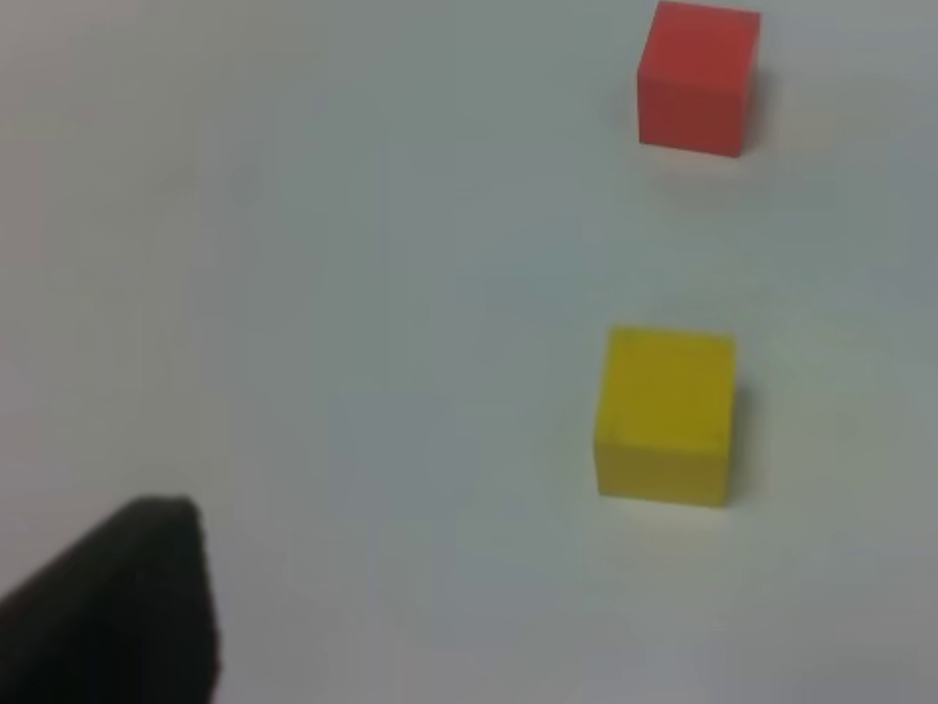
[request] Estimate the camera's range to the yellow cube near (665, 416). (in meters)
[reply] I'd say 0.344 m.
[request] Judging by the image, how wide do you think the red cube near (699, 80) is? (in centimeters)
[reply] I'd say 4.1 cm.
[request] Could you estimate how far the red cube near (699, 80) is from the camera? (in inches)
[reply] It's about 16.6 in away.
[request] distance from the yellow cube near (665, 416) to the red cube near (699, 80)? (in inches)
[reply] Estimated: 5.3 in.
